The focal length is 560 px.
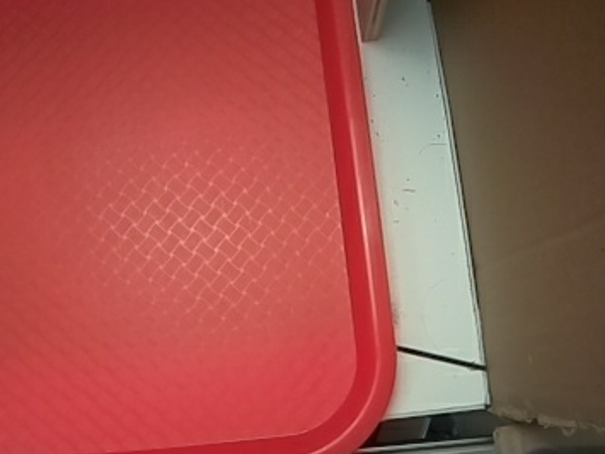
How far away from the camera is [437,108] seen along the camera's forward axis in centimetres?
31.5

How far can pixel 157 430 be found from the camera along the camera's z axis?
0.271 meters

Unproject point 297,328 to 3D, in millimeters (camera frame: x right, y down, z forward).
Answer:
(-2, 51, 286)

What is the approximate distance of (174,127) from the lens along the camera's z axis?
1.001 ft

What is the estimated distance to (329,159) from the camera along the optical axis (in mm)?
305

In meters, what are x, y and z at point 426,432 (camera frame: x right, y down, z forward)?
(0.064, 0.103, 0.278)

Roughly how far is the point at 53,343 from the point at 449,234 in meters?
0.214

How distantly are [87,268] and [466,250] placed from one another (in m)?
0.197

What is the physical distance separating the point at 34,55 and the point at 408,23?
20.6cm

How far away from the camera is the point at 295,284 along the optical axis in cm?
29.0

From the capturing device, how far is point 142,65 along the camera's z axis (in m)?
0.312

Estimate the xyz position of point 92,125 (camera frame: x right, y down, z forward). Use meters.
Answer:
(-0.112, -0.055, 0.303)

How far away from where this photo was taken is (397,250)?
0.297 m

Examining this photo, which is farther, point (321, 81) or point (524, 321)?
point (321, 81)

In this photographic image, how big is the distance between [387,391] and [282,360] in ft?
0.180

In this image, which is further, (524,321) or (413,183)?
(413,183)

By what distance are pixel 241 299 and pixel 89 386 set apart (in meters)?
0.090

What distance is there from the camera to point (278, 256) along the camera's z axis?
29.3 centimetres

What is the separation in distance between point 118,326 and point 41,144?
0.353 ft

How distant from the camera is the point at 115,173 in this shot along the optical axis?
0.298 m

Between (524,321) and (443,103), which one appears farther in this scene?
(443,103)
